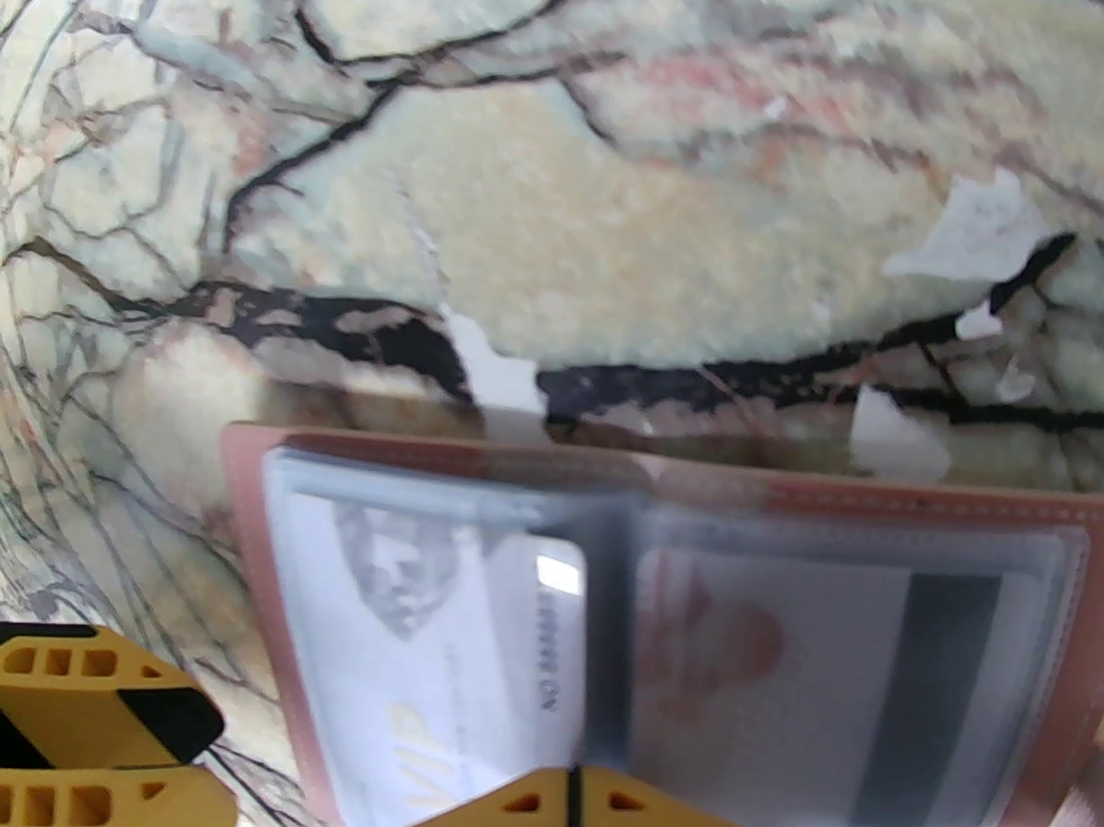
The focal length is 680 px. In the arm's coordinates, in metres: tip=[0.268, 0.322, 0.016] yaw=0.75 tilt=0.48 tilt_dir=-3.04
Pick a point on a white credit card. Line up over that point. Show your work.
White credit card: at (438, 636)
Spot straight below the gripper: (609, 725)
Gap right in the picture ≈ -0.029 m
Gap up in the picture ≈ 0.010 m
Picture right, in the arm's axes = (cos(yaw), sin(yaw)) = (cos(0.75), sin(0.75)) = (0.732, 0.682)
Picture up, in the arm's axes = (-sin(yaw), cos(yaw)) = (-0.682, 0.732)
Move = gap right × picture right + gap up × picture up = -0.029 × (0.732, 0.682) + 0.010 × (-0.682, 0.732) = (-0.028, -0.012) m
Target = tip + move = (0.268, 0.322) + (-0.028, -0.012) = (0.240, 0.310) m
Length of the move = √((-0.028)² + (-0.012)²) = 0.030 m
Lined up to begin with (within 0.02 m)? 0.030 ≥ 0.02, so no
